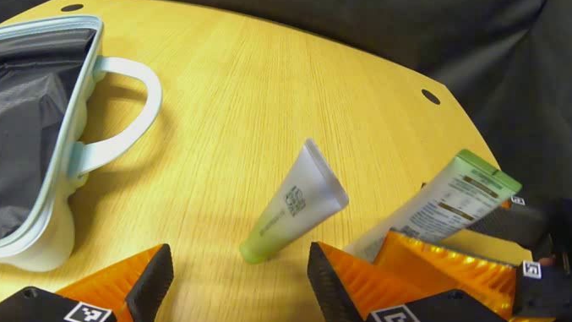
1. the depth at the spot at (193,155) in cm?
roughly 24.6 centimeters
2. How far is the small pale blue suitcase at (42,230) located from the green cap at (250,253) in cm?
roughly 14.2 centimeters
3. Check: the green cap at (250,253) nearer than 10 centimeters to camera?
no
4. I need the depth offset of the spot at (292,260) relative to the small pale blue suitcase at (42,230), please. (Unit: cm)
roughly 11.5 centimeters
